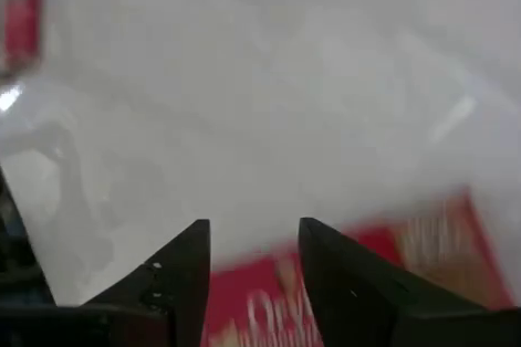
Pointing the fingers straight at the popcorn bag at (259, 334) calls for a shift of 9 millimeters to the right and 77 millimeters down.
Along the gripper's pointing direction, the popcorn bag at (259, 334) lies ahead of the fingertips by 36 millimeters.
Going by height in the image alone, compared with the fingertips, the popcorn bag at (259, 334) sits lower.
